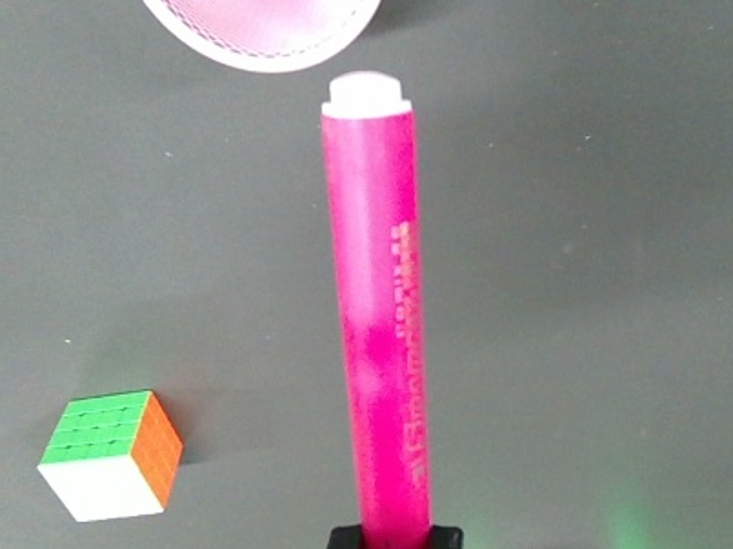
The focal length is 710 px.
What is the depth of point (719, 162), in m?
0.40
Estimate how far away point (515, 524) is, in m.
0.60
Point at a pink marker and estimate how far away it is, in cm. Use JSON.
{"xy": [370, 148], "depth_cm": 11.5}
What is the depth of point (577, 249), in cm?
42.7
